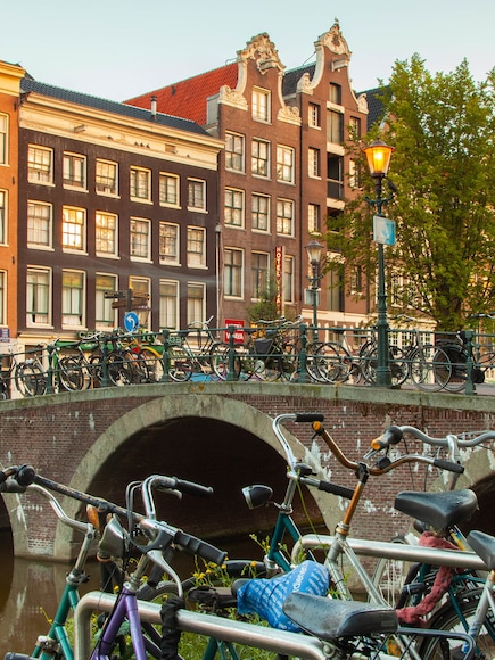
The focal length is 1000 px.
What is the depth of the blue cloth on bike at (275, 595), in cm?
341.8
